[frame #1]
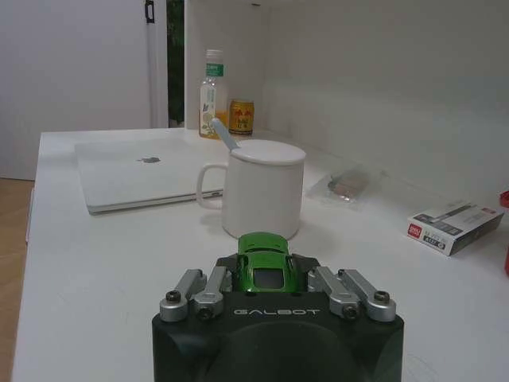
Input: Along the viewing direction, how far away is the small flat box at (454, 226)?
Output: around 36.5cm
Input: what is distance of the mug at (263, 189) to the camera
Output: around 31.7cm
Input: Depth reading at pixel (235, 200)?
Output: around 33.4cm
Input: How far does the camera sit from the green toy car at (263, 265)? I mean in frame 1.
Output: around 18.6cm
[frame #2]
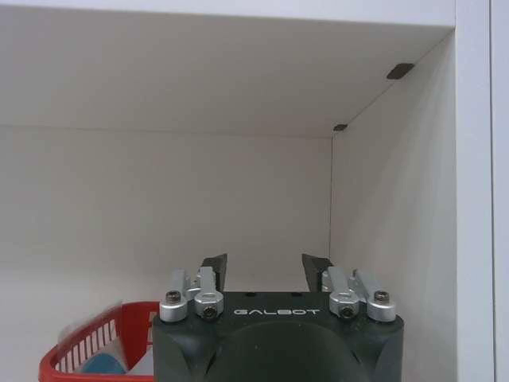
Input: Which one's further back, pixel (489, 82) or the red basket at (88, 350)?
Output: the red basket at (88, 350)
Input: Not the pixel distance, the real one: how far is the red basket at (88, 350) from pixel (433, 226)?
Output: around 30.1cm
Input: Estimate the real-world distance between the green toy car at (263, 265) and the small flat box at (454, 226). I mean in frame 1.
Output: around 29.4cm
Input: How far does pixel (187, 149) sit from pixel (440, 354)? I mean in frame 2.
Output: around 32.4cm
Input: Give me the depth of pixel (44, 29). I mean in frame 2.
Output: around 17.9cm
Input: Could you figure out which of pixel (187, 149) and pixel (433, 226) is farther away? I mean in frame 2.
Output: pixel (187, 149)
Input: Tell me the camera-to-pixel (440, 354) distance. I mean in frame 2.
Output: around 16.4cm
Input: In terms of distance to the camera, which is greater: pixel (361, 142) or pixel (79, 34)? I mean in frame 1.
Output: pixel (79, 34)
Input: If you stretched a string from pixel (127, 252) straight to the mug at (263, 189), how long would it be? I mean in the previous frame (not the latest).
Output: around 14.8cm
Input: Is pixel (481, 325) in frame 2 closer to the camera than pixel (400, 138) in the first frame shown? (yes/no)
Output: yes
